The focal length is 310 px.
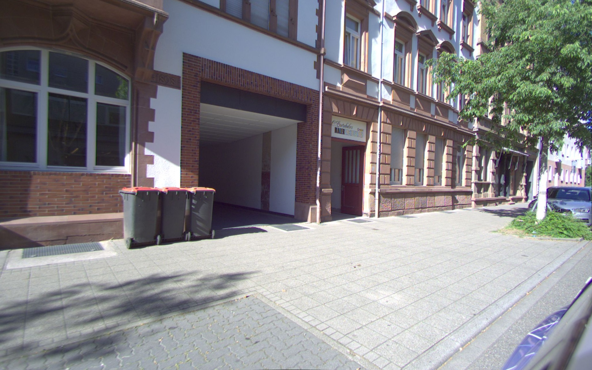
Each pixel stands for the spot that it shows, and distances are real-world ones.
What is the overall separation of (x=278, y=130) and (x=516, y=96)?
7.05 metres

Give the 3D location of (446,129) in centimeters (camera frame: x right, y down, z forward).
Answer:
(743, -239, 1477)

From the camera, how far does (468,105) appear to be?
34.5 feet

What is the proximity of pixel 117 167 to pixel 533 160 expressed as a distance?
31.4m

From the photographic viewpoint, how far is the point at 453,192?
1555cm

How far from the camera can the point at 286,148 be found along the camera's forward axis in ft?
34.9

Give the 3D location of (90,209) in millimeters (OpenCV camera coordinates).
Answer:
(-3881, 526, 5890)

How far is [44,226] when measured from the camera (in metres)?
5.38

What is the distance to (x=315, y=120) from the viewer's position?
9.40 meters

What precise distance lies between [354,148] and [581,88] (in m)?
6.63

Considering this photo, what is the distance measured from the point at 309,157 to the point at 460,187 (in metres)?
10.7

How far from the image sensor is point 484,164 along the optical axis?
733 inches

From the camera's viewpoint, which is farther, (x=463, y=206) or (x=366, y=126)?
(x=463, y=206)

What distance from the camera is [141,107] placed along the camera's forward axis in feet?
20.8

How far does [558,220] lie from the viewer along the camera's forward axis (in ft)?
29.5

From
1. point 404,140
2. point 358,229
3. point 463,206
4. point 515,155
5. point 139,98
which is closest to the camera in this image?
point 139,98

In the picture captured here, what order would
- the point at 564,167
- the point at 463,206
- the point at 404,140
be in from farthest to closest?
1. the point at 564,167
2. the point at 463,206
3. the point at 404,140

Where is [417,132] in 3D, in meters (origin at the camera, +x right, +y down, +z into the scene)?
(5.50, -2.05, 13.41)

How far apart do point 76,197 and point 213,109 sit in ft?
13.1

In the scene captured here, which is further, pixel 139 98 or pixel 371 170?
pixel 371 170

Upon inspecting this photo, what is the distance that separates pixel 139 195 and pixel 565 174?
41650mm

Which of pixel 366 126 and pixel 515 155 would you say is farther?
pixel 515 155

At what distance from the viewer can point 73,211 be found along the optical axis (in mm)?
5729
